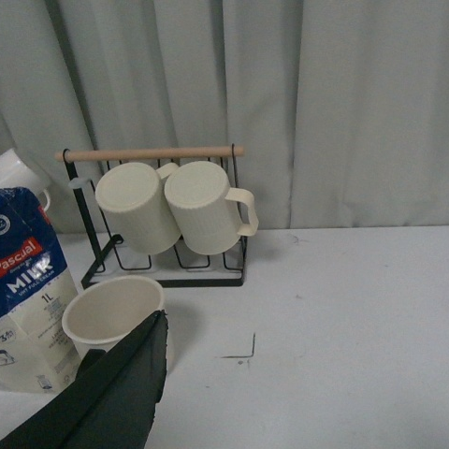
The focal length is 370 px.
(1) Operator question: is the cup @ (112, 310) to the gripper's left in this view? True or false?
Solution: true
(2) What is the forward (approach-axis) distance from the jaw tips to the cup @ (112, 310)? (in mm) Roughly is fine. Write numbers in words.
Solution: two hundred thirty-seven millimetres
